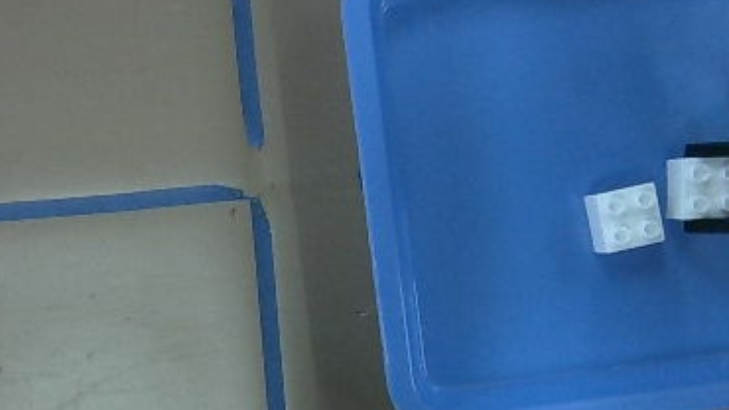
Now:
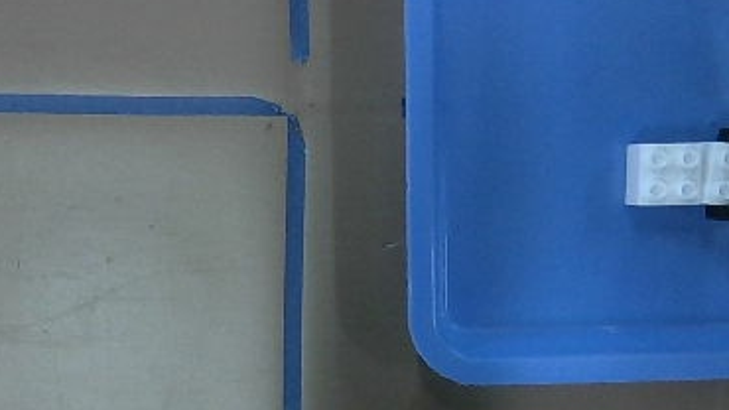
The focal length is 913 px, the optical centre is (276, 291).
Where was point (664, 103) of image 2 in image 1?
[614, 149]
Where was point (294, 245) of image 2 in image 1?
[269, 323]
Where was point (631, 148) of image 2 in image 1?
[588, 200]
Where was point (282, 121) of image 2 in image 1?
[245, 204]
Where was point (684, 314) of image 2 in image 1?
[660, 352]
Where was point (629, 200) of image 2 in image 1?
[596, 248]
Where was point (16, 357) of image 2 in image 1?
out of view
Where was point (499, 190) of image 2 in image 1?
[463, 249]
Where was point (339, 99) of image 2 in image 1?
[298, 177]
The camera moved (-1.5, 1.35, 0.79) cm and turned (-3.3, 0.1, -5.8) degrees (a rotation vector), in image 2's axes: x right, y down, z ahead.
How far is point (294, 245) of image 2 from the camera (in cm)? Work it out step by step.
In image 1: (269, 323)
Lens distortion: small
With the camera's turn undone = (269, 323) rotated by (3.3, -0.1, 5.8) degrees = (267, 270)
Shift in x = 267 - 294 = -27 px
Pixels from centre = 267 - 276 = -9 px
Depth = (focal length * move right - pixels from centre * move ahead) / shift = (913 * (-1.5) - (-9) * 0.79) / (-27) = (-1369.5 - (-7.11)) / (-27) = -1362.39 / (-27) = 50.5 cm
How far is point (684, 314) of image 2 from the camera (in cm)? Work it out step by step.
In image 1: (660, 352)
Lens distortion: small
With the camera's turn undone = (660, 352) rotated by (3.3, -0.1, 5.8) degrees = (651, 338)
Shift in x = 651 - 684 = -33 px
Pixels from centre = 651 - 276 = 375 px
Depth = (focal length * move right - pixels from centre * move ahead) / shift = (913 * (-1.5) - 375 * 0.79) / (-33) = (-1369.5 - 296.25) / (-33) = -1665.75 / (-33) = 50.5 cm
